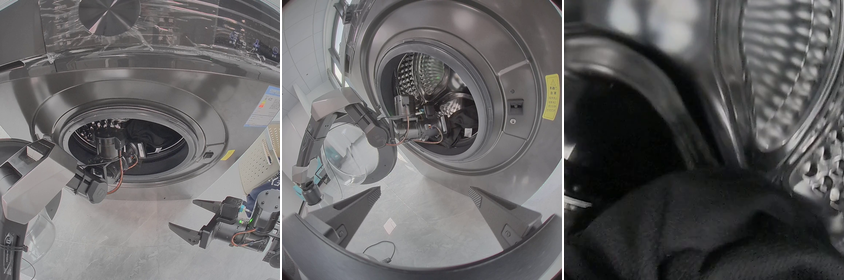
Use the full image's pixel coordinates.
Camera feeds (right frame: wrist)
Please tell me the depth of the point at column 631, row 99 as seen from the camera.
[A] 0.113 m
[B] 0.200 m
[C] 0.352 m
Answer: B
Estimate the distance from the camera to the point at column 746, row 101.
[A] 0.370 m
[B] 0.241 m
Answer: B
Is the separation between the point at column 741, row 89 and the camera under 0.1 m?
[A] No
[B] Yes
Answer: A
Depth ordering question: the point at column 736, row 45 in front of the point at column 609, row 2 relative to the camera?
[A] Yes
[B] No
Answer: B
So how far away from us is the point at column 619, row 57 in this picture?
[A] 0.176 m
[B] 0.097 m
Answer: A
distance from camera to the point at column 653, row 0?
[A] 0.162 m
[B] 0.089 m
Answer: A
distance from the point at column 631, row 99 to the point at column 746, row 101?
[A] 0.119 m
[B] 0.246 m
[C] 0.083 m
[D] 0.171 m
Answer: A
